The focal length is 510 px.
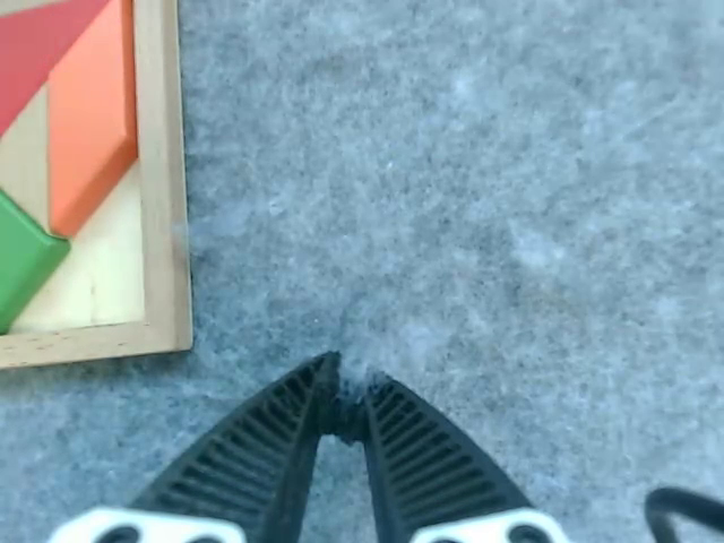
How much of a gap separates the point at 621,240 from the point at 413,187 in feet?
0.18

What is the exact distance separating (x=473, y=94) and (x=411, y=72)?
1.9cm

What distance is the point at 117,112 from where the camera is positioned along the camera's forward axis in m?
0.15

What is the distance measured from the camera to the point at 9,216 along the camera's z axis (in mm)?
148

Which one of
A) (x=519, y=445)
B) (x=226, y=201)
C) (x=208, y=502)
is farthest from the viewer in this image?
(x=226, y=201)

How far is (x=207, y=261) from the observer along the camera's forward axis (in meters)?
0.15

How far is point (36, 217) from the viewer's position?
149 millimetres

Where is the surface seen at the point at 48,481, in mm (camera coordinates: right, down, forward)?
(-95, 61, 148)

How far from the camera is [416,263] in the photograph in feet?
0.45

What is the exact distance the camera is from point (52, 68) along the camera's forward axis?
153 millimetres

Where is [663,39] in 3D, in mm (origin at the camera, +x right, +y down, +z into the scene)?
(75, -61, 133)

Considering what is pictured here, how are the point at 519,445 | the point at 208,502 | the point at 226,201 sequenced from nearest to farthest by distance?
the point at 208,502 → the point at 519,445 → the point at 226,201

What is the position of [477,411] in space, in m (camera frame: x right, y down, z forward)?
(0.026, 0.036, 0.130)

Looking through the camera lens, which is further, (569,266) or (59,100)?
(59,100)

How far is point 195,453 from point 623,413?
98 millimetres

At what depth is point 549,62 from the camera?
0.14 metres

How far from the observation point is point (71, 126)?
14.9cm

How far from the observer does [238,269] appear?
0.14 meters

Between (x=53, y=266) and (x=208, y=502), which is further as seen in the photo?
(x=53, y=266)

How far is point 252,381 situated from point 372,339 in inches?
1.40

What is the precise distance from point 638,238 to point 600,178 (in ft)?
0.06

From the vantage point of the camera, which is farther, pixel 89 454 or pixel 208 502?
pixel 89 454

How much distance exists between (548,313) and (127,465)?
12.3 cm
